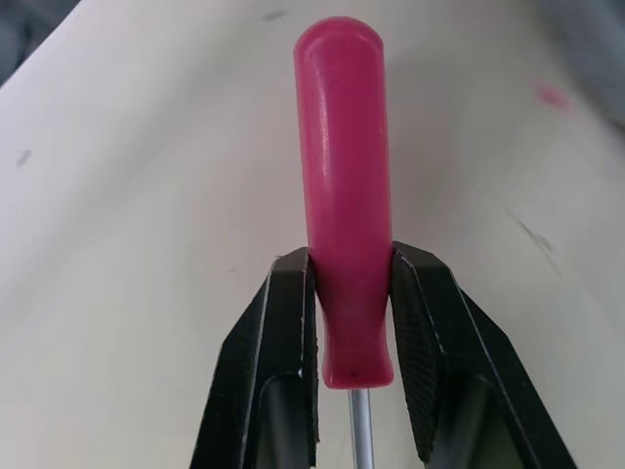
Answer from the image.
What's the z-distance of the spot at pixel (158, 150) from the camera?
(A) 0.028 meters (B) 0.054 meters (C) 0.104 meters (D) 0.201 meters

(C)

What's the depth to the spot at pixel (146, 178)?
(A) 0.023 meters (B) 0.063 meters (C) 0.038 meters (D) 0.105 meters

(D)

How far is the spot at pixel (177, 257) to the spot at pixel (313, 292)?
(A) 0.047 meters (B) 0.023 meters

(A)

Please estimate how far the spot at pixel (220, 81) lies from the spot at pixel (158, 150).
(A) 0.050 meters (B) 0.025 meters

(B)

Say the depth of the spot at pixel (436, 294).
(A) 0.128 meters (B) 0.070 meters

(B)

